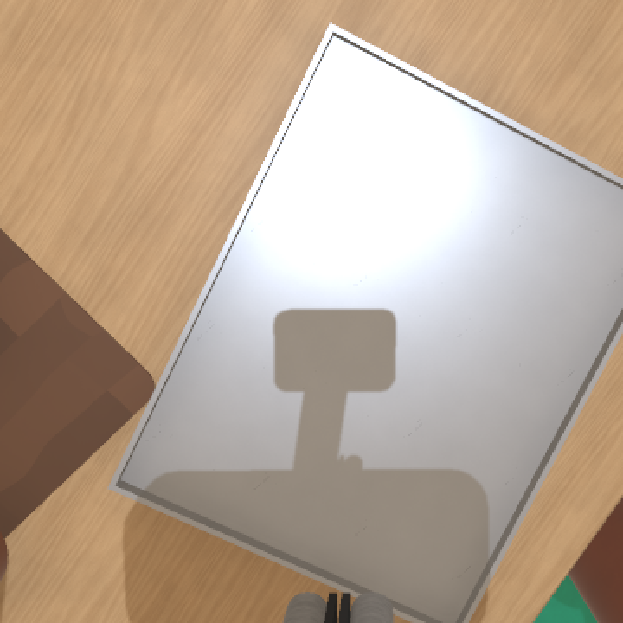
Quick check: fingertips to the tray near column 395, row 336, along the approach axis, how far? Answer: 31.1 cm
Quick check: fingertips to the spot at pixel column 9, row 610, along the approach axis, how far? Answer: 30.2 cm
Give me the in-plane correction for aiming the gripper at the tray near column 395, row 336. Answer: Right by 1.1 cm and up by 0.9 cm
Could you tell me how far to the left or right the spot at pixel column 9, row 610 is from the fingers? Answer: Left by 21.6 cm
